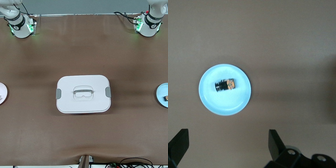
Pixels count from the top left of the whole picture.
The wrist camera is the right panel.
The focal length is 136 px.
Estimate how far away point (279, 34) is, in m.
0.457
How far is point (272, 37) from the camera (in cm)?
46.0
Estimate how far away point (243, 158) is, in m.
0.550
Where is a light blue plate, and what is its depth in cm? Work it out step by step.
Location: (226, 103)
Endpoints: (198, 89), (251, 89)
Span in pixels = 251 - 198 = 53 px
Physical span ≈ 18.9 cm
Distance = focal length · physical span / span in pixels = 136 · 18.9 / 53 = 48.5 cm
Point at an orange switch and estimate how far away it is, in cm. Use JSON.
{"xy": [225, 85], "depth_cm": 46.5}
